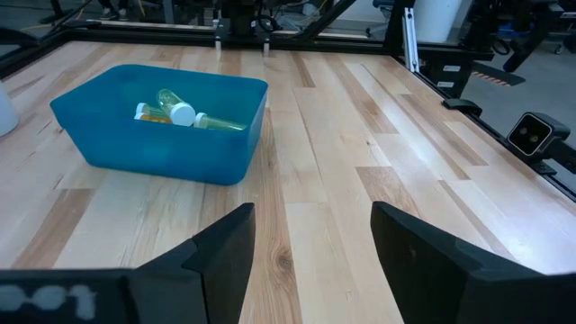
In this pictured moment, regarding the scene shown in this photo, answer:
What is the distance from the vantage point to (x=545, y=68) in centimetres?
297.6

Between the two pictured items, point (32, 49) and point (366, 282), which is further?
point (32, 49)

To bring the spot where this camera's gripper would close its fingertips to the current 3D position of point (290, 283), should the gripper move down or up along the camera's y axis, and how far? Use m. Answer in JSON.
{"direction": "down", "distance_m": 0.068}

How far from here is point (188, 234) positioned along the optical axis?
0.791 ft

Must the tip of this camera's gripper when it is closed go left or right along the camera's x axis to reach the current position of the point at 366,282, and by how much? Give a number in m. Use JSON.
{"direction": "right", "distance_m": 0.048}

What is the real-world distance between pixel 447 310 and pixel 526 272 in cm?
1.7

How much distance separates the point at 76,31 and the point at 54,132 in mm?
410

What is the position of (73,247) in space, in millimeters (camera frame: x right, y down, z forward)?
(-167, 63, 221)

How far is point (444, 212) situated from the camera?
28.8cm

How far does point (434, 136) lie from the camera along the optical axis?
1.359 ft

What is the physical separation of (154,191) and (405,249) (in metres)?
0.25

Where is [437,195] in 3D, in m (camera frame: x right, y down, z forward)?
(0.157, 0.033, 0.309)

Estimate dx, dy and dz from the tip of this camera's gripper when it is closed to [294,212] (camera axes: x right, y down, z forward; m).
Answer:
(-0.006, 0.025, 0.162)

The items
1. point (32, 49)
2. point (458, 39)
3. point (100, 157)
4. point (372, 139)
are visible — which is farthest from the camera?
point (458, 39)

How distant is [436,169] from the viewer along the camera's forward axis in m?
0.35

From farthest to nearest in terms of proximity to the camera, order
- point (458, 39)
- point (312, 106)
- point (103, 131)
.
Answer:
point (458, 39)
point (312, 106)
point (103, 131)

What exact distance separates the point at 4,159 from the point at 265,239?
0.28m

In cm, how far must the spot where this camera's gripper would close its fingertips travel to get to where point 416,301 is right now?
4.4

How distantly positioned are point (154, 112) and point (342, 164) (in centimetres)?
23.3

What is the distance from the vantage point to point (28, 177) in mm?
275

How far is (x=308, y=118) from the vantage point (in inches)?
16.70

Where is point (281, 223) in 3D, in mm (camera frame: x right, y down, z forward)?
(-8, 52, 260)

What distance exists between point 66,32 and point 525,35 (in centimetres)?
110.4

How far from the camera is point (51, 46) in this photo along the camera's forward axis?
21.95 inches

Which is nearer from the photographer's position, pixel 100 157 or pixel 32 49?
pixel 100 157

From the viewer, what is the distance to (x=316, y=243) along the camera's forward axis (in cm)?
24.6
